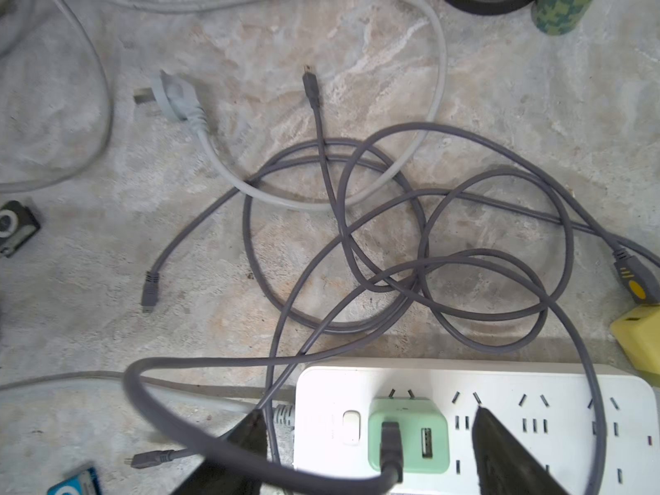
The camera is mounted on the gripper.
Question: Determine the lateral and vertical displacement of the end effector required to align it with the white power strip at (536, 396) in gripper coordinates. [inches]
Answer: The alignment correction needed for the white power strip at (536, 396) in gripper coordinates is 4.3 in right and 2.5 in down.

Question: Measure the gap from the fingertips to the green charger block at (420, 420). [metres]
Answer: The fingertips are 0.058 m from the green charger block at (420, 420).

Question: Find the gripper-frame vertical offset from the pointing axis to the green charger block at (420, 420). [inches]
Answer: For the arm to point straight at the green charger block at (420, 420), its up/down shift in the gripper frame is 1.6 in down.

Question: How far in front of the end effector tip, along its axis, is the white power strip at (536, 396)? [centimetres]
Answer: 6.1 cm.

